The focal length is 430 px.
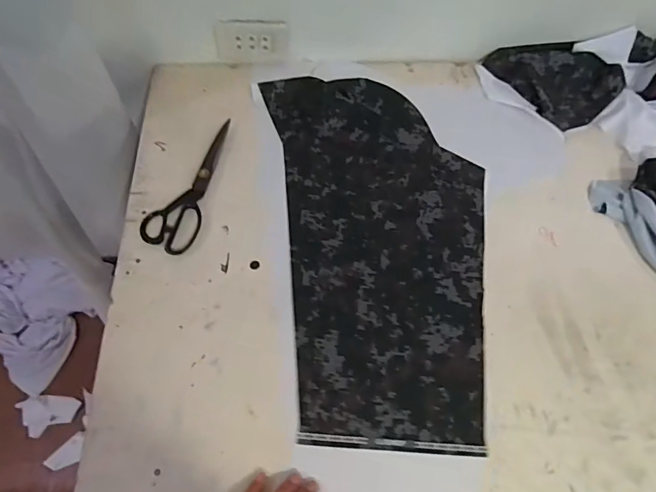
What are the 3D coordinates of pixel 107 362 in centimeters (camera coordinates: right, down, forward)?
(-26.9, 14.2, 52.7)

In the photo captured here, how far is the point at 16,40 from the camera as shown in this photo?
2.332ft

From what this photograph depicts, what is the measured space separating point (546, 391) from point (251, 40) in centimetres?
70.1

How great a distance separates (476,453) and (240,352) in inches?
12.03

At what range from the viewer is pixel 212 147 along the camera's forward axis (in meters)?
0.692

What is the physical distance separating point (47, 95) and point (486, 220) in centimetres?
77.7

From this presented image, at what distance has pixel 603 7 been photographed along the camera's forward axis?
2.750 ft

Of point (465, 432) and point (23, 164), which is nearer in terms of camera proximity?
point (465, 432)

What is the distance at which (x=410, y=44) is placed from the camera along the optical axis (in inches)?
30.30

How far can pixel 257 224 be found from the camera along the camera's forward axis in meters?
0.633

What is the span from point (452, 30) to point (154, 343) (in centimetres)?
70.8

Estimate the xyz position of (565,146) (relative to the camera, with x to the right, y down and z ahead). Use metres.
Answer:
(0.400, -0.167, 0.726)

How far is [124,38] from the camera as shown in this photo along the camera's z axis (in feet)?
2.358

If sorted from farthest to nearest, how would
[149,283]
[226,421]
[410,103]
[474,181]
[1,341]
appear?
[1,341]
[410,103]
[474,181]
[149,283]
[226,421]

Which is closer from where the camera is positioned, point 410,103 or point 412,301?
point 412,301

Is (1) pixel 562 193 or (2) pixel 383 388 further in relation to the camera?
(1) pixel 562 193

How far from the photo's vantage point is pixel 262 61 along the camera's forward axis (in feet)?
2.518

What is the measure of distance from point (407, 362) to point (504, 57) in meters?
0.585

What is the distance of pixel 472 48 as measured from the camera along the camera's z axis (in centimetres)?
79.7

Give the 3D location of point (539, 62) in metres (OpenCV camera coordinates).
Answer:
(0.376, -0.326, 0.769)

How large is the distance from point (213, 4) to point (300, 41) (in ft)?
0.691

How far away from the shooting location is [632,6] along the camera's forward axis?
2.778 ft

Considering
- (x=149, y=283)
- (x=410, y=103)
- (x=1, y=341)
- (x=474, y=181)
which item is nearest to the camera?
(x=149, y=283)
